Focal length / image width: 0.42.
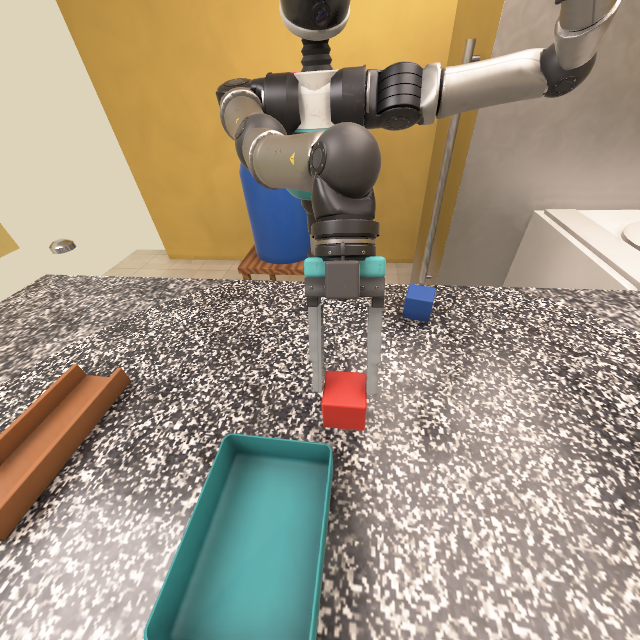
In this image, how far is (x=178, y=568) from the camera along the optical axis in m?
0.258

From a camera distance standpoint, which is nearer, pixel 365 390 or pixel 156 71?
pixel 365 390

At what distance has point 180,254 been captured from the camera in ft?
9.152

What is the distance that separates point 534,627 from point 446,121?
171.6 centimetres

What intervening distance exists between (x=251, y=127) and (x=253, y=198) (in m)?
1.079

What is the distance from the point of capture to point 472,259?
4.325 feet

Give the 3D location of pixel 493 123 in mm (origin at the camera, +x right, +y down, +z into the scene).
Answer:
(603, -683, 992)

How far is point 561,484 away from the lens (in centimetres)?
32.4

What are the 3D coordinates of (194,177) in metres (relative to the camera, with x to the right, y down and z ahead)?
(-1.008, -1.144, 2.292)

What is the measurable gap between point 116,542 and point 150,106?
263.4cm

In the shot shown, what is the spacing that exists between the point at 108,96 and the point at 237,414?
271.4cm

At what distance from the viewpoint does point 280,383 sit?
45.6 cm

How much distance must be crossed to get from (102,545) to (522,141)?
4.833ft

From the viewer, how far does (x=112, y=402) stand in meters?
0.442

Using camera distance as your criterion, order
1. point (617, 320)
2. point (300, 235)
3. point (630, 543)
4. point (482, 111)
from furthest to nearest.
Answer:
point (300, 235) → point (482, 111) → point (617, 320) → point (630, 543)

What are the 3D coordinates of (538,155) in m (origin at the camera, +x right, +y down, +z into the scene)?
(0.790, -0.595, 1.032)

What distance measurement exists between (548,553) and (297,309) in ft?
1.607

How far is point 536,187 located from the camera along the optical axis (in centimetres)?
109.8

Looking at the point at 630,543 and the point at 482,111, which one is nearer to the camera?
the point at 630,543

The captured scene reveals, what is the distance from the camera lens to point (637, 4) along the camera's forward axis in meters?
0.785

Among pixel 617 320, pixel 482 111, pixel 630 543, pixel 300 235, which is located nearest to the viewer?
pixel 630 543

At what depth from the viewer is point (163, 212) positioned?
8.291 ft

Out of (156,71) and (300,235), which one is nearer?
(300,235)
